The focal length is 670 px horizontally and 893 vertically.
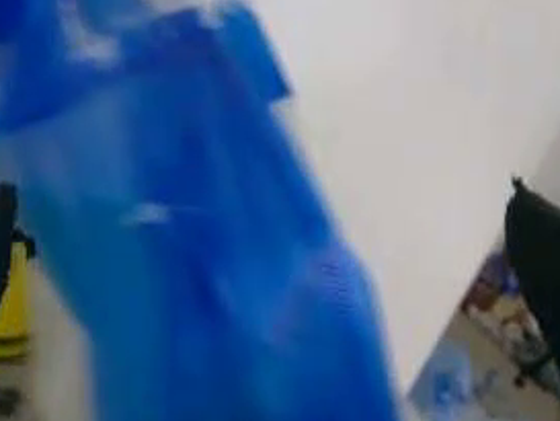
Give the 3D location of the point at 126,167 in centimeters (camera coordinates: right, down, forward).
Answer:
(-3.3, -0.7, 13.9)

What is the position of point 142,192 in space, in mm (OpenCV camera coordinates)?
(-29, -3, 137)

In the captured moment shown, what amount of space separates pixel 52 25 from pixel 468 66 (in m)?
0.42

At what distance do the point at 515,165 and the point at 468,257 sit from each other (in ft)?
0.25

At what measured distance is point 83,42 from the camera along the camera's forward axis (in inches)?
5.97

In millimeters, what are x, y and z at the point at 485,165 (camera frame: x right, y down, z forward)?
(174, -29, 594)

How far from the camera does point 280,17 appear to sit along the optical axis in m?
0.39

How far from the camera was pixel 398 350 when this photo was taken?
2.123ft

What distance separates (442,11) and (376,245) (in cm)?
14.7

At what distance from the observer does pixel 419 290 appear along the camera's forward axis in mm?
618

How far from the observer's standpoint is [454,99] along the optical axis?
0.53 metres

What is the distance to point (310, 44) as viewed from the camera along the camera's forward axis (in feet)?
1.36

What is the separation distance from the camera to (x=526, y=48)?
559 millimetres

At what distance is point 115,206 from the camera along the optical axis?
5.44 inches

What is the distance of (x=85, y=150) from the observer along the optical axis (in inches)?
5.57

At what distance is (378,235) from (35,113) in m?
0.42
